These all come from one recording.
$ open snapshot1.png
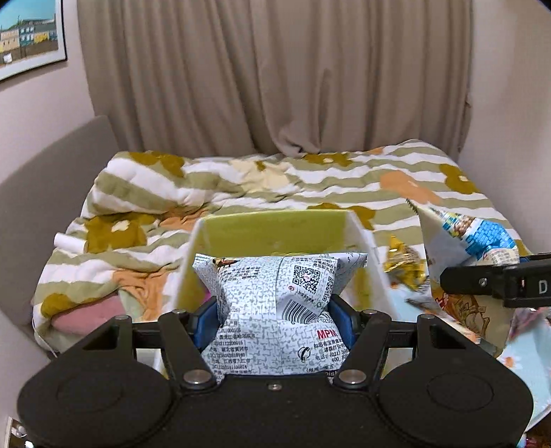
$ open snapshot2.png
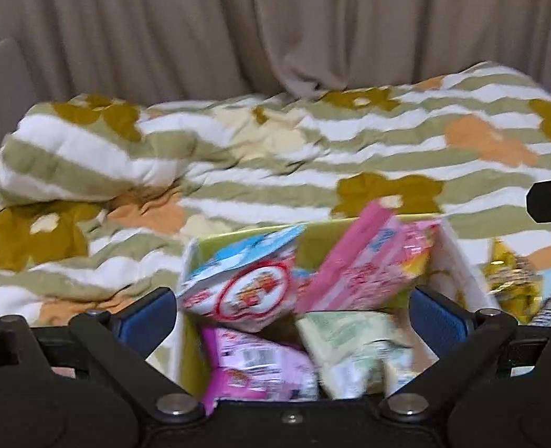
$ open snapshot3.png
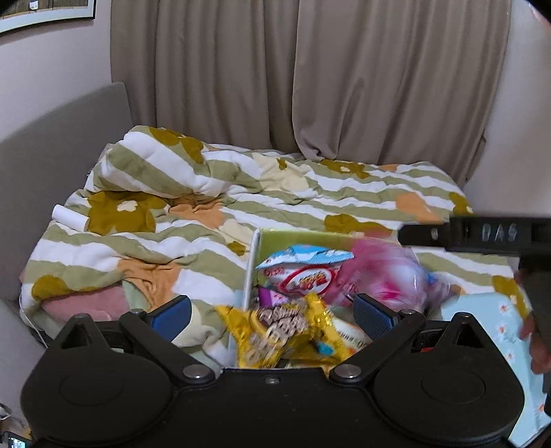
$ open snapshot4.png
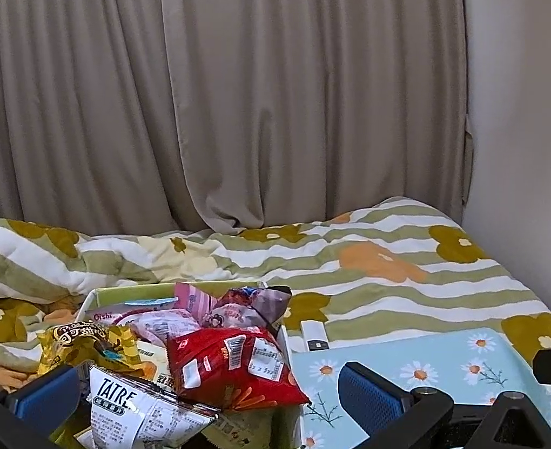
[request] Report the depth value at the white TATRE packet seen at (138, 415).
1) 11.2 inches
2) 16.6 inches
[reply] 1) 11.2 inches
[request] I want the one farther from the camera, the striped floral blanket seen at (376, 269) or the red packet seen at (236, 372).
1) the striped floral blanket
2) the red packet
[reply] 1) the striped floral blanket
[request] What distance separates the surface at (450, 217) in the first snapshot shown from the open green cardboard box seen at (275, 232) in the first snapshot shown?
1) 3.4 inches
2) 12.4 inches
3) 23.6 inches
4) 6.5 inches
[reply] 2) 12.4 inches
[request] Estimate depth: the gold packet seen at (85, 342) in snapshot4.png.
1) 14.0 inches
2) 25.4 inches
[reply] 1) 14.0 inches
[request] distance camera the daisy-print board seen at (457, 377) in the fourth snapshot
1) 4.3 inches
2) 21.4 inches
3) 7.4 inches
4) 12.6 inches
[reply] 2) 21.4 inches
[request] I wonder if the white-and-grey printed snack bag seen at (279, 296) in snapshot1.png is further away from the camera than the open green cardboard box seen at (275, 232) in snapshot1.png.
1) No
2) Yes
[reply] 1) No
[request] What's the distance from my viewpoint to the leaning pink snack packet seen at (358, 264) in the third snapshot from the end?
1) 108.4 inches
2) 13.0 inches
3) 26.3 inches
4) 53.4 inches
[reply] 2) 13.0 inches
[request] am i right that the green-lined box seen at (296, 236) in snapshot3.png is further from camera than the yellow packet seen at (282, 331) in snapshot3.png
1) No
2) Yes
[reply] 2) Yes
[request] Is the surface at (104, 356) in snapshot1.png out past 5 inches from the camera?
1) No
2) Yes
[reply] 1) No
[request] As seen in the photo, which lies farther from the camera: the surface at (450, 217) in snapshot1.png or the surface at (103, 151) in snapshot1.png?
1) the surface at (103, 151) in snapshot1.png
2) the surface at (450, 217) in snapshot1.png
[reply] 1) the surface at (103, 151) in snapshot1.png
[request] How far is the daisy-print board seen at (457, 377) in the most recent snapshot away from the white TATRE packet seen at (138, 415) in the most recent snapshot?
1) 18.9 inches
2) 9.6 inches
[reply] 1) 18.9 inches
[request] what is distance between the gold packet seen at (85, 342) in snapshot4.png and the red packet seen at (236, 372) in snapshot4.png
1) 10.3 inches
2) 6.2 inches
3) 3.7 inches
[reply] 2) 6.2 inches
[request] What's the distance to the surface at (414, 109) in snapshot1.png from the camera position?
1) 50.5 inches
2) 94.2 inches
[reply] 1) 50.5 inches
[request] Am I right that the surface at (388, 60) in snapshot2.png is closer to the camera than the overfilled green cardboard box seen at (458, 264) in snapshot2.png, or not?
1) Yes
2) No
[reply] 2) No
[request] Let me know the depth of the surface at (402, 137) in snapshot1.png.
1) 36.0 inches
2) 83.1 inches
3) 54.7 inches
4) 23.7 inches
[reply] 3) 54.7 inches
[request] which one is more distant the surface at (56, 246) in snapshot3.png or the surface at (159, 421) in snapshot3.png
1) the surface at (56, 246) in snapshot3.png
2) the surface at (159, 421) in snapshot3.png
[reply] 1) the surface at (56, 246) in snapshot3.png
